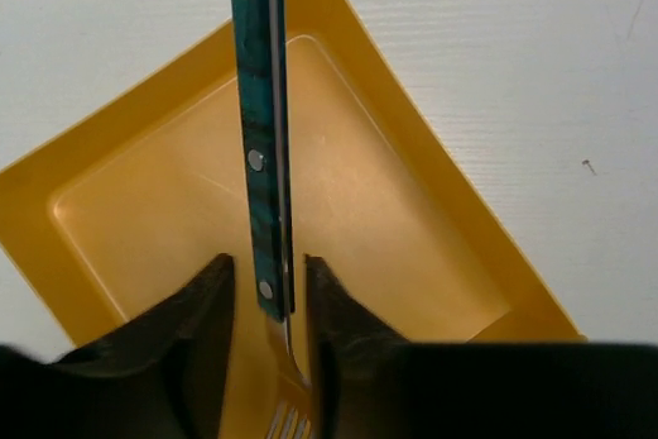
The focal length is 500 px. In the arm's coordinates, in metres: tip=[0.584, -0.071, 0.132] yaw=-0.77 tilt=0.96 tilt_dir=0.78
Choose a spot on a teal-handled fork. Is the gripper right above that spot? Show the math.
Teal-handled fork: pixel (260, 92)
Where the gripper would land: (269, 266)
Offset right in the image ≈ -0.002 m
Offset up in the image ≈ 0.039 m
Image right, in the arm's axes = (cos(yaw), sin(yaw)) = (cos(-0.77), sin(-0.77)) = (0.718, -0.696)
Image up, in the arm's axes = (-sin(yaw), cos(yaw)) = (0.696, 0.718)
Move = offset right × image right + offset up × image up = -0.002 × (0.718, -0.696) + 0.039 × (0.696, 0.718) = (0.026, 0.029) m
Target = tip + move = (0.584, -0.071) + (0.026, 0.029) = (0.610, -0.042) m
Length of the move = √(0.026² + 0.029²) = 0.039 m
Lined up (within 0.02 m)? 0.039 ≥ 0.02, so no
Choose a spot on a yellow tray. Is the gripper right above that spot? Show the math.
Yellow tray: pixel (25, 195)
Where the gripper would land: (269, 266)
Offset right in the image ≈ -0.118 m
Offset up in the image ≈ 0.030 m
Image right, in the arm's axes = (cos(yaw), sin(yaw)) = (cos(-0.77), sin(-0.77)) = (0.718, -0.696)
Image up, in the arm's axes = (-sin(yaw), cos(yaw)) = (0.696, 0.718)
Move = offset right × image right + offset up × image up = -0.118 × (0.718, -0.696) + 0.030 × (0.696, 0.718) = (-0.064, 0.104) m
Target = tip + move = (0.584, -0.071) + (-0.064, 0.104) = (0.520, 0.033) m
Length of the move = √((-0.064)² + 0.104²) = 0.122 m
Lined up (within 0.02 m)? 0.122 ≥ 0.02, so no
